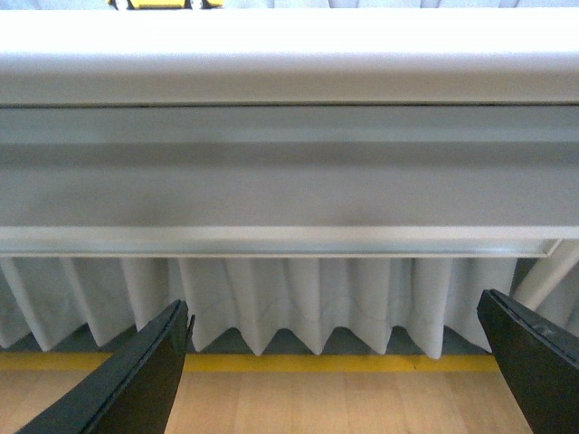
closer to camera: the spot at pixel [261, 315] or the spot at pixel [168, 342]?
The closer one is the spot at pixel [168, 342].
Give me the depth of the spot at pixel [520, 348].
Around 8.4 cm.
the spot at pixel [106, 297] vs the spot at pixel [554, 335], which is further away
It would be the spot at pixel [106, 297].
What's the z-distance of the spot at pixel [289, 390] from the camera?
Looks like 79.2 cm.
